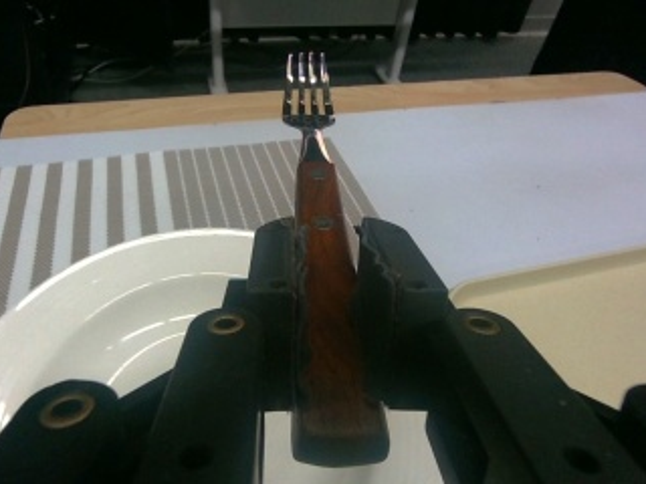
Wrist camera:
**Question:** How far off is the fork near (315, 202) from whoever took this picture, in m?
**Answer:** 0.145

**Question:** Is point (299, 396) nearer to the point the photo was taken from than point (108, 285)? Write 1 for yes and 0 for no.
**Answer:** 1

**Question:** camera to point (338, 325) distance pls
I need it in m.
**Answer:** 0.093

